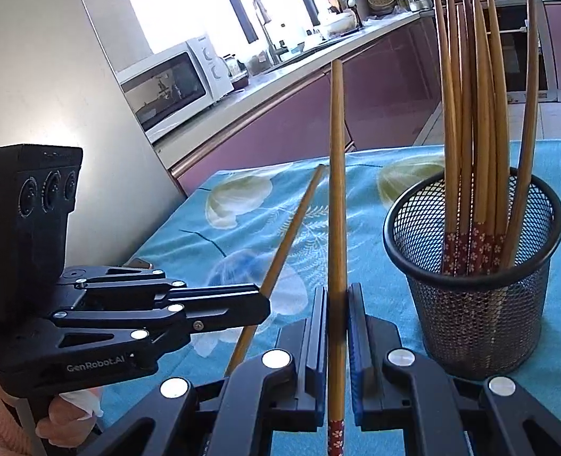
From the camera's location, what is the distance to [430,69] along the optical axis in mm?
1990

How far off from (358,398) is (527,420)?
4.2 centimetres

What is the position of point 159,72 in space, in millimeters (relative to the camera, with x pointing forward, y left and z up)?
(889, 393, 470)

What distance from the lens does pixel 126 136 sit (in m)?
0.574

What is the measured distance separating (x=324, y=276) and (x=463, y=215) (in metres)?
0.157

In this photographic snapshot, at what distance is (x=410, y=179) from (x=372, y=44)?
1.394 metres

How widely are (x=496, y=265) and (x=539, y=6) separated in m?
2.304

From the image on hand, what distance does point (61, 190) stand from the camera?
155 millimetres

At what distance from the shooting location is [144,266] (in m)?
0.463

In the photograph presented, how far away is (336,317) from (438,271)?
10.6 centimetres

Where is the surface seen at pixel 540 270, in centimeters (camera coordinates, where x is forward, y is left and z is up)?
(10.0, -10.2, -1.8)

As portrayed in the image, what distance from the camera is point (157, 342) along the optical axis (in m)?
0.129

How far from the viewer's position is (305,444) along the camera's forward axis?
0.575 feet

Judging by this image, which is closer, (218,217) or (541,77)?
(218,217)

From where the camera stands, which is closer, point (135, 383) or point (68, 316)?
point (68, 316)

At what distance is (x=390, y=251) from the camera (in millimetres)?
142

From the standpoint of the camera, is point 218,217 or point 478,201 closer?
point 478,201

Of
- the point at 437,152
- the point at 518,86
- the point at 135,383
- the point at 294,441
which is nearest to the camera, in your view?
the point at 294,441

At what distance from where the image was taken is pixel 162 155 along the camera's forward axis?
733mm

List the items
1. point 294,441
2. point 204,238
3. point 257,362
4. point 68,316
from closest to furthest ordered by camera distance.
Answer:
point 257,362, point 68,316, point 294,441, point 204,238

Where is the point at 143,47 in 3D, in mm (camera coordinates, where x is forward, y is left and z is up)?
(1159, 617, 751)

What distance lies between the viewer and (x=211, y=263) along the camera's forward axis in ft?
1.312

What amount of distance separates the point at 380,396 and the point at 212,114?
917 mm
